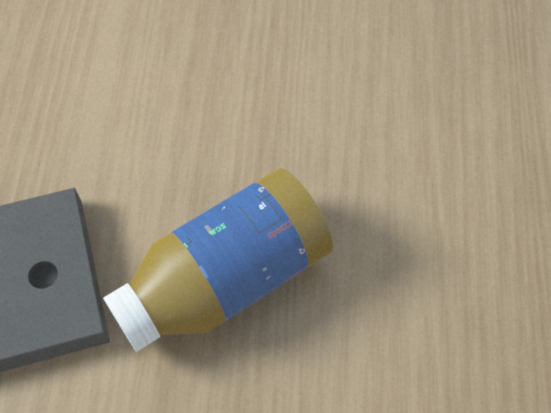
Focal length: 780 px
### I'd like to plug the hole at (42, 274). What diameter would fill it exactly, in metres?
0.015

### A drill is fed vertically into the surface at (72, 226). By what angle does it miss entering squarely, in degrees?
0

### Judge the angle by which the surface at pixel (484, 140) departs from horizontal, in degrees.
0

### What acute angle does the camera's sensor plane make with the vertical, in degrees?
64

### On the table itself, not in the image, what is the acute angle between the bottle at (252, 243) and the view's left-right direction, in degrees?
34

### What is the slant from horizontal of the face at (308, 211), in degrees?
23

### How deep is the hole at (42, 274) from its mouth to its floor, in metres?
0.008

